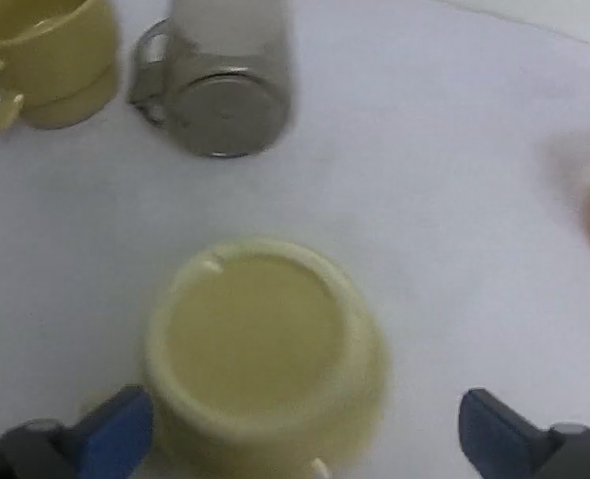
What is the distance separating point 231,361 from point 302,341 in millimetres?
21

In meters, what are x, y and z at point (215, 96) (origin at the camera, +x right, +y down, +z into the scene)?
(-0.038, -0.067, 0.269)

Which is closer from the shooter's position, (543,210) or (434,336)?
(434,336)

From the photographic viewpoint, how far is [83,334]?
0.25 m

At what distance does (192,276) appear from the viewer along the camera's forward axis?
17.6 centimetres

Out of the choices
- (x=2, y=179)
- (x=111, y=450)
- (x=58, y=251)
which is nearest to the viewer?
(x=111, y=450)

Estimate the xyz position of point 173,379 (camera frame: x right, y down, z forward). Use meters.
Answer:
(-0.035, 0.040, 0.161)

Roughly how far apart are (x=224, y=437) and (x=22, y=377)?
13.8cm

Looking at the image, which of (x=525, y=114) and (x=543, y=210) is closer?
(x=543, y=210)

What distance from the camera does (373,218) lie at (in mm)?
283

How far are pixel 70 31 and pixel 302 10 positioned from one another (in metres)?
0.16

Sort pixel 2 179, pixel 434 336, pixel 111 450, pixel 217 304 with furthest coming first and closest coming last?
pixel 2 179
pixel 434 336
pixel 217 304
pixel 111 450

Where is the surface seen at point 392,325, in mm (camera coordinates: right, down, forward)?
(43, 38, 253)

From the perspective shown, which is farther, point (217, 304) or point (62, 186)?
point (62, 186)

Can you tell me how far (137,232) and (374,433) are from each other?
0.488ft

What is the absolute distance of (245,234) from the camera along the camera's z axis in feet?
0.92

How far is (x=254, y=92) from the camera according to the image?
269 mm

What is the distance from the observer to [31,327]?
0.841 feet

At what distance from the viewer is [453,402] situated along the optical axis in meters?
0.23

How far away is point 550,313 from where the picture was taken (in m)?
0.25

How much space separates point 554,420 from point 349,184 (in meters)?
0.15

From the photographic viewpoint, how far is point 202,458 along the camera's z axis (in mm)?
173

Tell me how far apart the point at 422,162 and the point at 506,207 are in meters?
0.05
